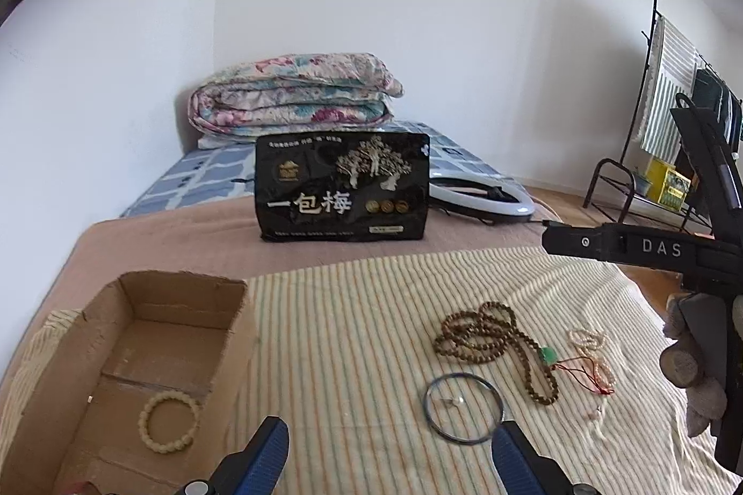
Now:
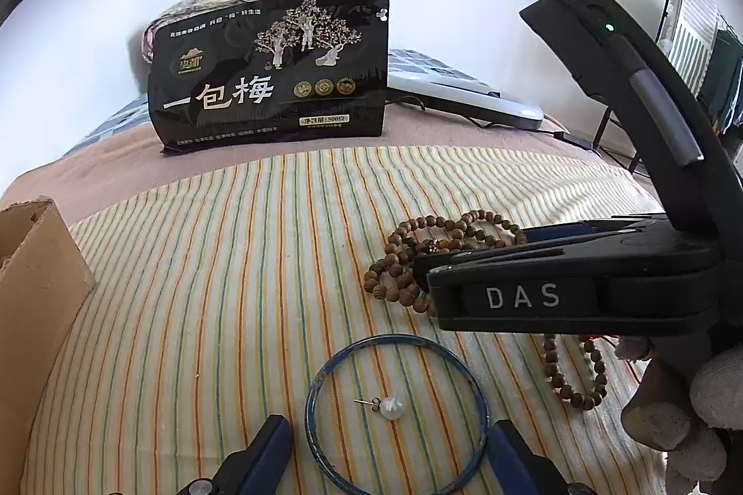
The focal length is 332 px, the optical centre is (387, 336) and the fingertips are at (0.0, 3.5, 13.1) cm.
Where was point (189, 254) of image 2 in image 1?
[328, 324]
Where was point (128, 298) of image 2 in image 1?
[295, 348]
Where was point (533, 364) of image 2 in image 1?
[519, 384]
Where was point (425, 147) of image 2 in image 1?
[454, 252]
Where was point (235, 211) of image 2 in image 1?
[348, 299]
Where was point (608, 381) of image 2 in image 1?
[559, 391]
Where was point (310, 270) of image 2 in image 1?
[405, 339]
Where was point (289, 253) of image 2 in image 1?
[391, 328]
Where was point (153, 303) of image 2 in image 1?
[317, 352]
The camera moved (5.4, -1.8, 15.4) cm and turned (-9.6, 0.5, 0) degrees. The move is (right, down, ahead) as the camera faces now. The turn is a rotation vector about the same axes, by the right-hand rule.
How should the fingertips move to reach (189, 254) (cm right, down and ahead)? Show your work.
Match in image 1: (328, 324)
Lens distortion: too large to triangulate
Estimated depth ≈ 16.1 cm
Right of the camera ≈ -11.3 cm
Down from the camera ≈ -4.7 cm
Offset = (right, down, depth) − fingertips = (-11.3, -4.7, 16.1) − (0.0, 3.5, 13.1) = (-11.3, -8.2, 3.0) cm
Would closing now pinch that exact spot? no
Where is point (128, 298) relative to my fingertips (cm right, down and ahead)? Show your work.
Match in image 1: (295, 348)
Lens distortion: too large to triangulate
Estimated depth ≈ 13.9 cm
Right of the camera ≈ -14.1 cm
Down from the camera ≈ -2.1 cm
Offset = (right, down, depth) − fingertips = (-14.1, -2.1, 13.9) − (0.0, 3.5, 13.1) = (-14.1, -5.6, 0.8) cm
Would closing now pinch that exact spot? no
